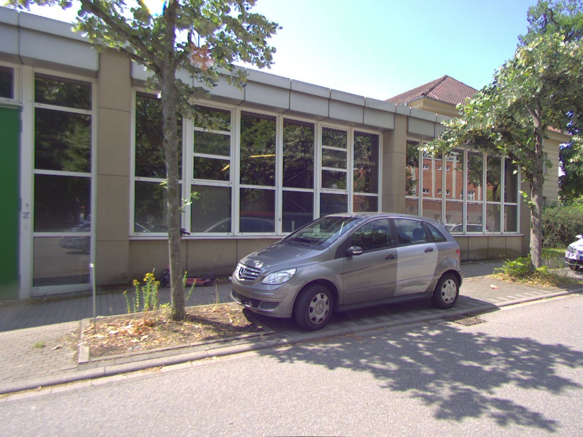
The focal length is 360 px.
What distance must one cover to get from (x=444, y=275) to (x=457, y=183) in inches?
423

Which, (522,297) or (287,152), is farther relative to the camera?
(287,152)

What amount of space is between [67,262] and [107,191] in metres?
1.62

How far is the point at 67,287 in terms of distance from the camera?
7.28m

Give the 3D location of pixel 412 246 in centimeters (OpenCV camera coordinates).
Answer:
(199, 45, 581)

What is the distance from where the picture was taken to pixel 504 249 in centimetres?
1403

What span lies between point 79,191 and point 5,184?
1145mm

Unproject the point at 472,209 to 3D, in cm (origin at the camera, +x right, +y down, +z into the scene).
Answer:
(769, -35, 1483)

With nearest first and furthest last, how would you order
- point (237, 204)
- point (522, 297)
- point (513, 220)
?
point (522, 297) < point (237, 204) < point (513, 220)

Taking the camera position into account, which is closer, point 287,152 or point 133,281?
point 133,281

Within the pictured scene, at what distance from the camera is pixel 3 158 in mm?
6845

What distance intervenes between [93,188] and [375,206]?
298 inches

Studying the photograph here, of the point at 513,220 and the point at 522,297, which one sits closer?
the point at 522,297

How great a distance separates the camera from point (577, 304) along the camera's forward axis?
6435 millimetres

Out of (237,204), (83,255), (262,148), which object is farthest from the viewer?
(262,148)

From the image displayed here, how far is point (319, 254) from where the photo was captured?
5036 mm

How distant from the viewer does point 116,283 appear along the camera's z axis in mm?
7315

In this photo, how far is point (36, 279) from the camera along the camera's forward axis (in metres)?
7.11

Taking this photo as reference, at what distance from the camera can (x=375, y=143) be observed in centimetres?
1120

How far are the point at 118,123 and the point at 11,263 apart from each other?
3152mm

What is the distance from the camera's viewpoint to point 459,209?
513 inches

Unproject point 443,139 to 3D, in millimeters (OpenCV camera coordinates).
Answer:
(4019, -1997, 9289)

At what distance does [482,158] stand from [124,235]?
41.6 feet
